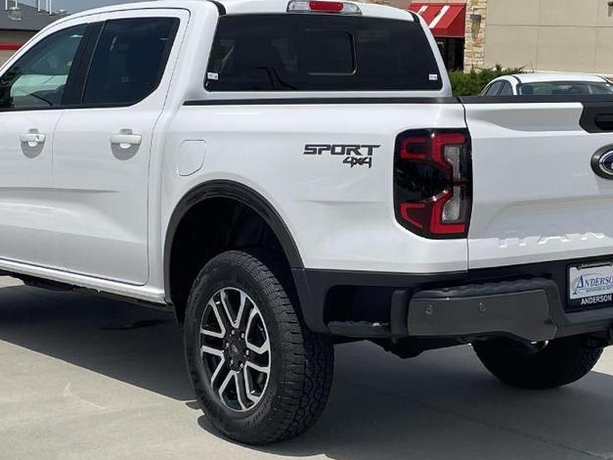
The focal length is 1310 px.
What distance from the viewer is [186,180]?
20.0 feet

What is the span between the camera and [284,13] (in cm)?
680

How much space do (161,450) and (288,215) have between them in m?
1.22

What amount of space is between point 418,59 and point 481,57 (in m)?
38.8

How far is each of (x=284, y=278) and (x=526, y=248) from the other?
42.8 inches

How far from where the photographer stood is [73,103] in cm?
704

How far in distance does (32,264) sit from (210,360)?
1715mm

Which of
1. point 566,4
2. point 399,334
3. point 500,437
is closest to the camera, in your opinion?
point 399,334

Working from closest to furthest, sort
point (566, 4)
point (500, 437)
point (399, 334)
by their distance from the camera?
point (399, 334) → point (500, 437) → point (566, 4)

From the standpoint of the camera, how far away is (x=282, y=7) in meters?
6.78

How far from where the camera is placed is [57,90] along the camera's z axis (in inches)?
284

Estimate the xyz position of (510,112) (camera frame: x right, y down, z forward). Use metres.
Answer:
(0.82, -0.47, 5.27)

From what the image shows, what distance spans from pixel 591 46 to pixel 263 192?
3719 cm

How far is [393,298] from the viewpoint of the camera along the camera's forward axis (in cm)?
522

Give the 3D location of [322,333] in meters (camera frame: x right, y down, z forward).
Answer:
(0.07, 0.44, 5.55)

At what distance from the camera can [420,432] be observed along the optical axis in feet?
20.6

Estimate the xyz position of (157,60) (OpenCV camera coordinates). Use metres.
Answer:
(-0.75, -0.85, 6.60)

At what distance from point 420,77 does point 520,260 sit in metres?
2.16

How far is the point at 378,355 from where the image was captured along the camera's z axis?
26.1ft

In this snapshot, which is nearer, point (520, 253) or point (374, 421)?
point (520, 253)

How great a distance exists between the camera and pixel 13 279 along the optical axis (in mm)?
10560

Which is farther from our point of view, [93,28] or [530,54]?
[530,54]

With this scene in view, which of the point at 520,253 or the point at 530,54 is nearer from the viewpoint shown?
the point at 520,253
